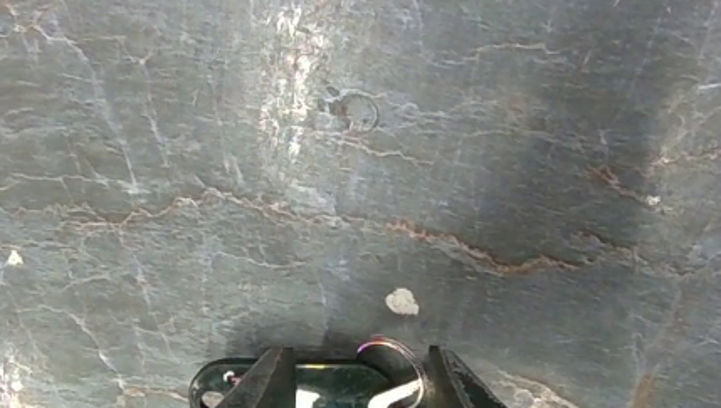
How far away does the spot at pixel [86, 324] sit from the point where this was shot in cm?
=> 17.9 cm
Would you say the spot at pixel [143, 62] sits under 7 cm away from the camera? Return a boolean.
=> false
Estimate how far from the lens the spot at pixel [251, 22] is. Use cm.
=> 14.8 cm
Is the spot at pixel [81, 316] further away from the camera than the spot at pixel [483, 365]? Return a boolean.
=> true
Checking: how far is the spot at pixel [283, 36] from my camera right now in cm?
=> 14.7 cm
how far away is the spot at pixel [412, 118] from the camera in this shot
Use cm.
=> 14.4 cm
